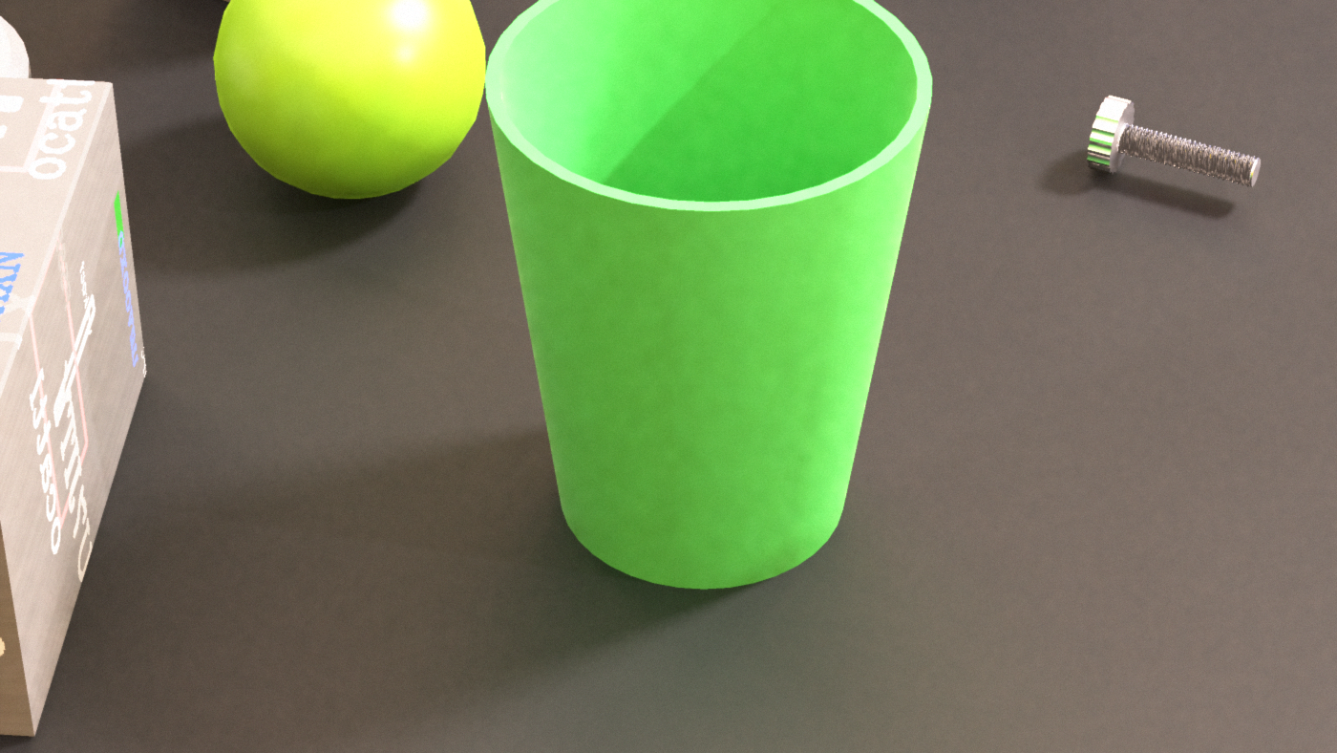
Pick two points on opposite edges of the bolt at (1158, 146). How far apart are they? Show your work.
Physical size ≈ 4.3 cm
Opposite edges: (1092, 130), (1258, 171)
Size in the image = √((1258 - 1092)² + (171 - 130)²) = 171 px
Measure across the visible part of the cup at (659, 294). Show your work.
Physical size ≈ 7.7 cm
Opposite edges: (522, 294), (888, 294)
Size in the image = 888 - 522 = 366 px
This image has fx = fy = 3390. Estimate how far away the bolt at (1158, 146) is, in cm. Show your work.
Distance = focal length × physical size / size in the image = 3390 × 4.3 / 171 = 85.2 cm
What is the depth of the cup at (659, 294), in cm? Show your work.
Distance = focal length × physical size / size in the image = 3390 × 7.7 / 366 = 71.3 cm
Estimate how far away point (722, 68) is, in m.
0.743
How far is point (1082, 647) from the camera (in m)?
0.730
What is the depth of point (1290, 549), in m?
0.755
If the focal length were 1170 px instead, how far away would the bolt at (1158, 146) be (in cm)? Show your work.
Distance = focal length × physical size / size in the image = 1170 × 4.3 / 171 = 29.4 cm
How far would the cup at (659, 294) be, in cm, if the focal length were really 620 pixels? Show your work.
Distance = focal length × physical size / size in the image = 620 × 7.7 / 366 = 13.0 cm
